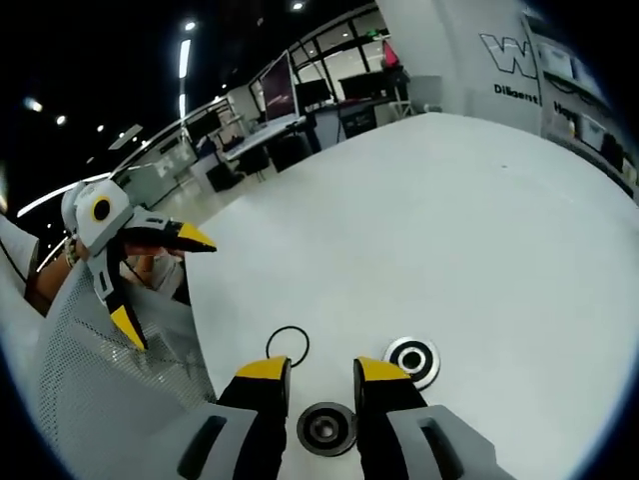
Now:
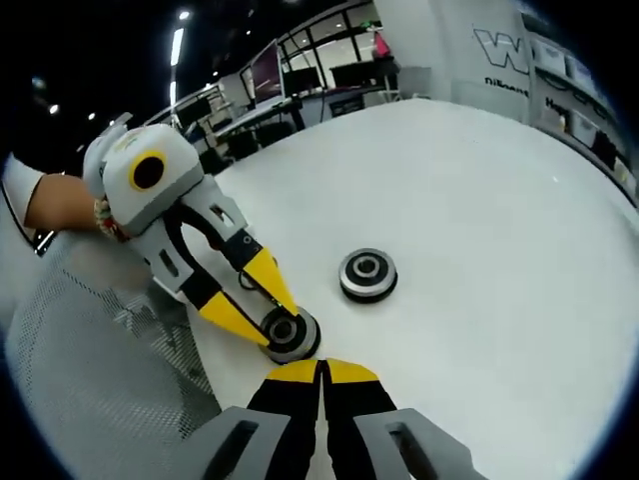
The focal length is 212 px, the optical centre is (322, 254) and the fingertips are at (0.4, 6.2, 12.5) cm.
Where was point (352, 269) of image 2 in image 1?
[398, 362]
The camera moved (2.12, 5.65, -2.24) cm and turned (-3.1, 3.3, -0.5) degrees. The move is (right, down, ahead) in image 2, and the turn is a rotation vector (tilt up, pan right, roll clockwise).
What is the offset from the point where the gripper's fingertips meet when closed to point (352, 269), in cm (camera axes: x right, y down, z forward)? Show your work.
Match in image 1: (398, 362)
Lens distortion: too large to triangulate
Depth by eye ≈ 15.4 cm
Right of the camera = (x - centre x) * depth / focal length = (352 - 322) * 15.4 / 212 = 2.2 cm
Down from the camera = (y - centre y) * depth / focal length = (269 - 254) * 15.4 / 212 = 1.1 cm
From the fingertips = (right, down, depth) - fingertips = (2.2, 1.1, 15.4) - (0.4, 6.2, 12.5) = (1.8, -5.1, 2.9) cm
Between the fingers? no
